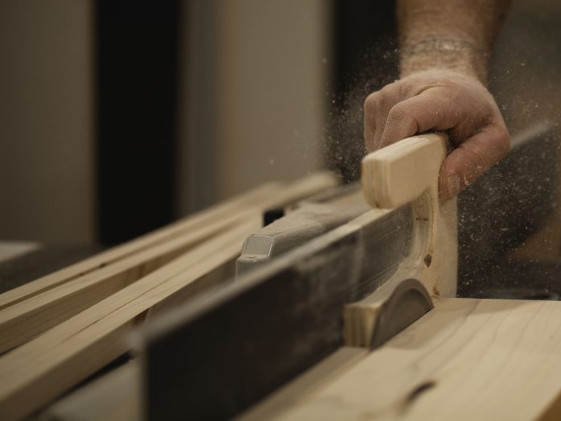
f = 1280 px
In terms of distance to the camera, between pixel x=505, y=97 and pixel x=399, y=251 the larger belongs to pixel x=505, y=97.
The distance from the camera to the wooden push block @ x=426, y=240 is 98.7cm.
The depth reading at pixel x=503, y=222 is 109.7cm.
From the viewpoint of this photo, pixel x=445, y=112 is 103.3cm away.
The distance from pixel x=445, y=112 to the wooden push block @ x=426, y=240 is 11.2cm.
